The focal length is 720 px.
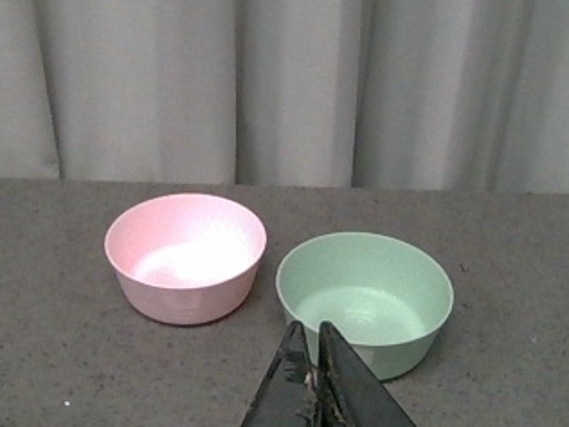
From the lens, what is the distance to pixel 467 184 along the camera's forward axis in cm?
73.2

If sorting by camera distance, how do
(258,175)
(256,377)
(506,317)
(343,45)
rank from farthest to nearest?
1. (258,175)
2. (343,45)
3. (506,317)
4. (256,377)

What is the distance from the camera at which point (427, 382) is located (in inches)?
18.99

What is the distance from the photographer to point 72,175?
698 millimetres

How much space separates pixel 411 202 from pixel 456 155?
0.065 metres

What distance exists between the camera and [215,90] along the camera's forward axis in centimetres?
63.8

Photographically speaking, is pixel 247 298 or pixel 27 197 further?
pixel 27 197

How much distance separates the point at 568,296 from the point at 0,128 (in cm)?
50.6

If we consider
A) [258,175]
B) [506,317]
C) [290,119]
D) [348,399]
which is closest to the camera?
[348,399]

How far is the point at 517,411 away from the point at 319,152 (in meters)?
0.303

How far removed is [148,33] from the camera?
600mm

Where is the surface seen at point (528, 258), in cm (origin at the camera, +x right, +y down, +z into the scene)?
(20.0, 3.7, 60.9)

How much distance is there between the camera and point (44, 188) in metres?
0.670

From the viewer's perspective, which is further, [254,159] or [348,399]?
[254,159]

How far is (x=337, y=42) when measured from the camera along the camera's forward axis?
0.615 m

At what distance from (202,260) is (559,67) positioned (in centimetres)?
37.0

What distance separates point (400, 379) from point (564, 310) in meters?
0.153

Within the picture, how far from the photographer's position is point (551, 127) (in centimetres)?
69.7

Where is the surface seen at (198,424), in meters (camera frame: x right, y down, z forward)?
(-0.053, 0.129, 0.443)

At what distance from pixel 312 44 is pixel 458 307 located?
0.251 meters

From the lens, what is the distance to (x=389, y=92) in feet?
2.234

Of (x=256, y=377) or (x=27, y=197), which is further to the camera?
(x=27, y=197)

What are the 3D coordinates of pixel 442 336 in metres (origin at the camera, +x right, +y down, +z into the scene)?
(0.110, 0.086, 0.520)
